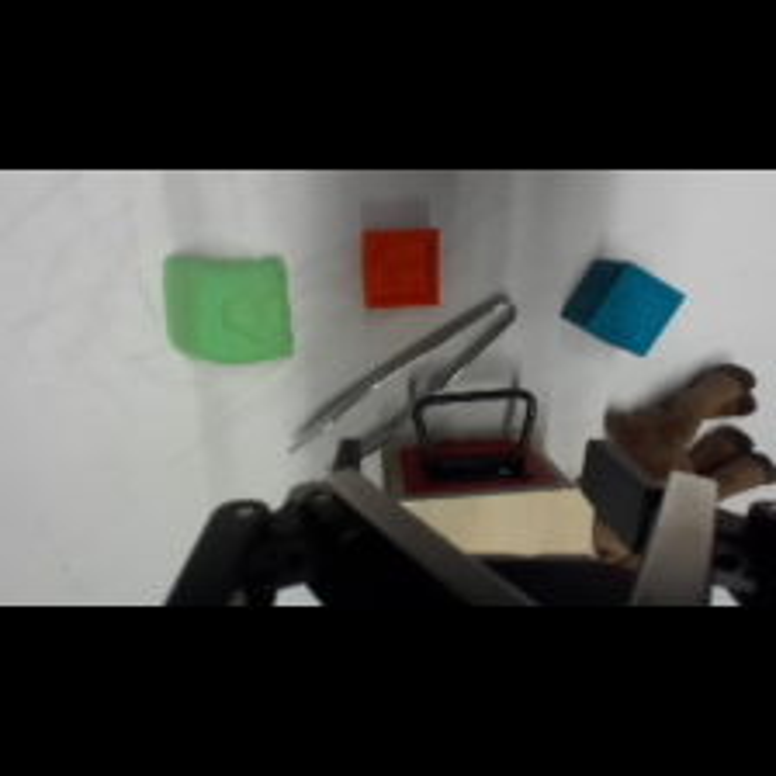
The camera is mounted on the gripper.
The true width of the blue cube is 3 inches.
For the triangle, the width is 4 inches.
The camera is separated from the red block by 12 inches.
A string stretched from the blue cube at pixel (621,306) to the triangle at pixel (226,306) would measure 12 inches.
